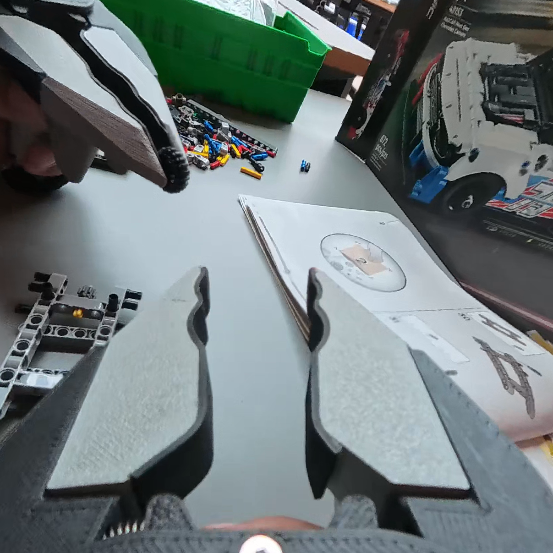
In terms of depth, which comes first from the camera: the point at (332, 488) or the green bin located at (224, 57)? The point at (332, 488)
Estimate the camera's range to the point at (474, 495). 60 mm
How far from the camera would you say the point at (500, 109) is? 372 mm
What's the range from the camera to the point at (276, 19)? 650 mm
